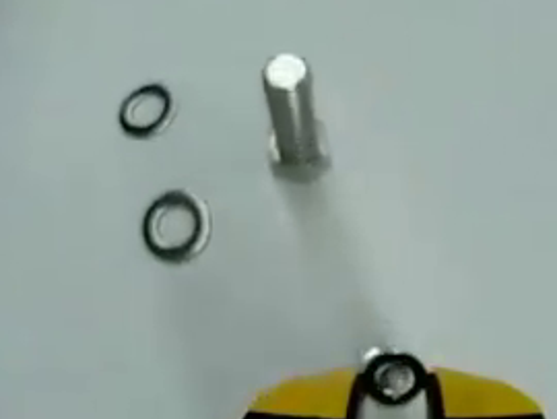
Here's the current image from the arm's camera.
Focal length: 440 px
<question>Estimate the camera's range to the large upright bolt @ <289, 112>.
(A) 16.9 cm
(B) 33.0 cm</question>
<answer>A</answer>
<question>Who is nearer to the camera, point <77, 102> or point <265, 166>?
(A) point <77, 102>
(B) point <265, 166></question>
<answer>B</answer>
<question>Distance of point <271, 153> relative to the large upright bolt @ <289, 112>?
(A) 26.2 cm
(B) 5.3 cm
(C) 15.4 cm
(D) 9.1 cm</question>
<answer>B</answer>
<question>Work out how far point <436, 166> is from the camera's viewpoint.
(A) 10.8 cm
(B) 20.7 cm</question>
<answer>B</answer>
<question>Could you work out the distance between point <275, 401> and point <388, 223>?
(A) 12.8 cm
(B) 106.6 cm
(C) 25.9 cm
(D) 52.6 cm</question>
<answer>A</answer>
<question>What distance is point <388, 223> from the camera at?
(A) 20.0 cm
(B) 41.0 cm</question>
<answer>A</answer>
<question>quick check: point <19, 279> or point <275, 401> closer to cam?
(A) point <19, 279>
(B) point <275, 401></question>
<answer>B</answer>
